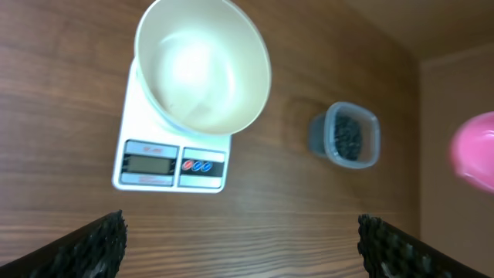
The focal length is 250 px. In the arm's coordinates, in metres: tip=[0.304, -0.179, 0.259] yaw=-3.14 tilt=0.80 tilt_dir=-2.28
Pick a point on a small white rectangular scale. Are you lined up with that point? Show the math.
Small white rectangular scale: at (170, 159)
Going straight down, the gripper lands at: (130, 186)
Error right in the image ≈ 0.048 m
Error up in the image ≈ 0.035 m
Image right, in the arm's axes = (cos(yaw), sin(yaw)) = (cos(-3.14), sin(-3.14)) = (-1.000, -0.002)
Image up, in the arm's axes = (-sin(yaw), cos(yaw)) = (0.002, -1.000)
Move = error right · image right + error up · image up = 0.048 · (-1.000, -0.002) + 0.035 · (0.002, -1.000) = (-0.048, -0.035) m
New position = tip + move = (0.304, -0.179) + (-0.048, -0.035) = (0.256, -0.214) m
Distance to move = √((-0.048)² + (-0.035)²) = 0.059 m
Lined up (within 0.02 m)? 0.059 ≥ 0.02, so no
